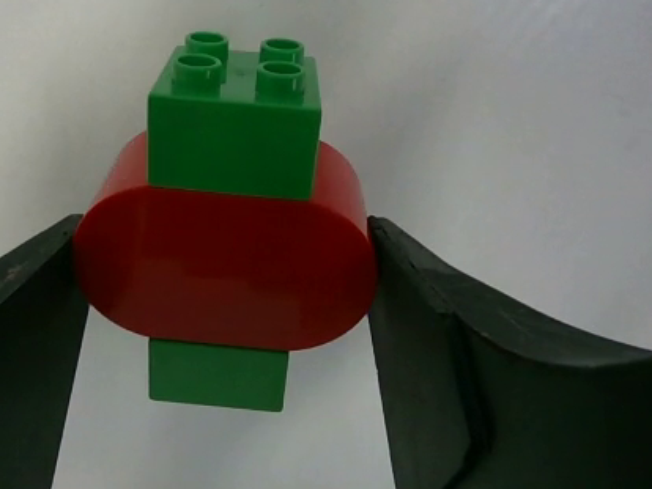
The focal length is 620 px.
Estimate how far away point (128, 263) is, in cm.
12.6
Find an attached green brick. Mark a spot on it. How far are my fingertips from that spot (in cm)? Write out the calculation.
Where the fingertips would meet: at (225, 230), depth ≈ 14.9 cm
Attached green brick: at (233, 115), depth ≈ 11.0 cm
Ahead = object depth − fingertip depth = 11.0 − 14.9 = -3.9 cm
Right of the fingertips ≈ 0.3 cm
Down from the fingertips ≈ -2.5 cm
Total distance = √(ahead² + right² + down²) = √((-3.9)² + 0.3² + (-2.5)²) = 4.6 cm
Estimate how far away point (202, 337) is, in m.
0.13
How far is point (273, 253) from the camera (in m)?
0.12
